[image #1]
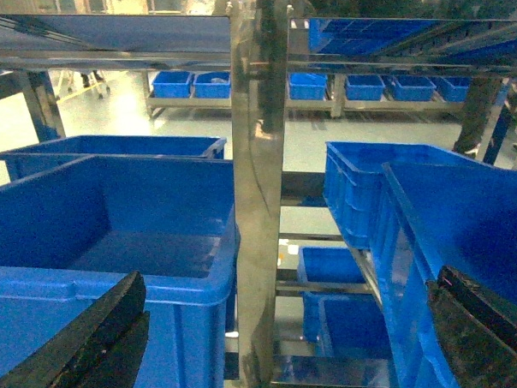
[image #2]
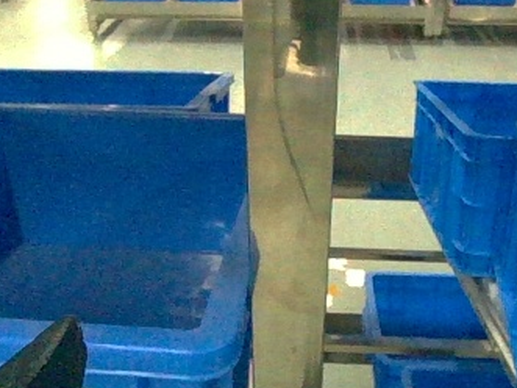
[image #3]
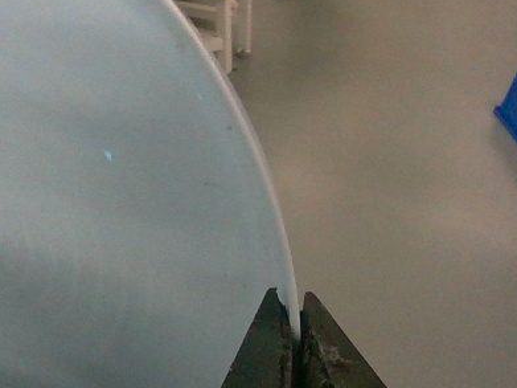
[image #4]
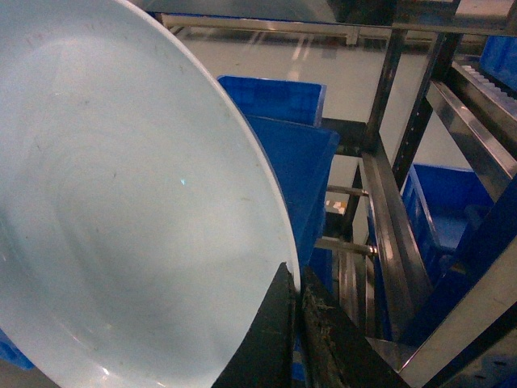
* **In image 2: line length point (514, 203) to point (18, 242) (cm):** 56.8
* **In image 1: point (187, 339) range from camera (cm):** 29.2
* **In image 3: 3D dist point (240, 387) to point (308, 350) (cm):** 1.5
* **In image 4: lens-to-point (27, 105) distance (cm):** 12.4
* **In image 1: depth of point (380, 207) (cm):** 61.0
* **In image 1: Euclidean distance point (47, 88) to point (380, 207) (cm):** 96.9
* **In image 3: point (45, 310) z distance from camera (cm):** 13.6
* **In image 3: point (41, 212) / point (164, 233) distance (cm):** 3.7
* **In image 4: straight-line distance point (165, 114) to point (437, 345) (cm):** 33.5
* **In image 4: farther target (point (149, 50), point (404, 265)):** point (404, 265)
